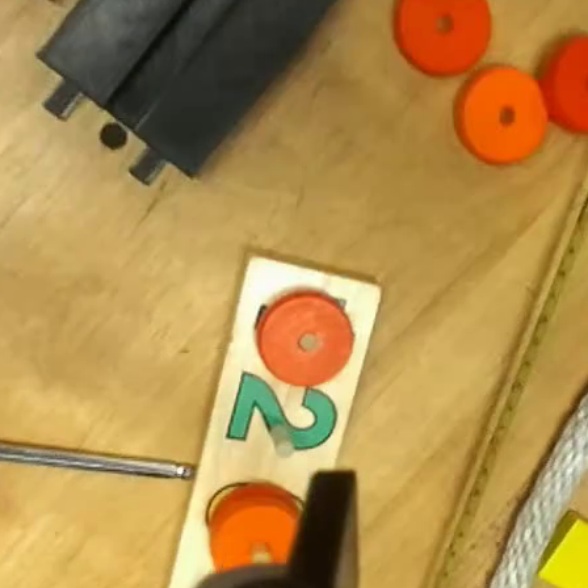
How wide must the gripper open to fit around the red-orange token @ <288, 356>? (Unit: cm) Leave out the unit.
3.6
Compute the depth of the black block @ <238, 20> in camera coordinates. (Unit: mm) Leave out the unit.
331
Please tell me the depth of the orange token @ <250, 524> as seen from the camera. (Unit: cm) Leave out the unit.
37.1
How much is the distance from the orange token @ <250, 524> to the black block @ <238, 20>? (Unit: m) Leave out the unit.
0.184
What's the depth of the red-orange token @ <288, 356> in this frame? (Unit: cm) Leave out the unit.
36.5
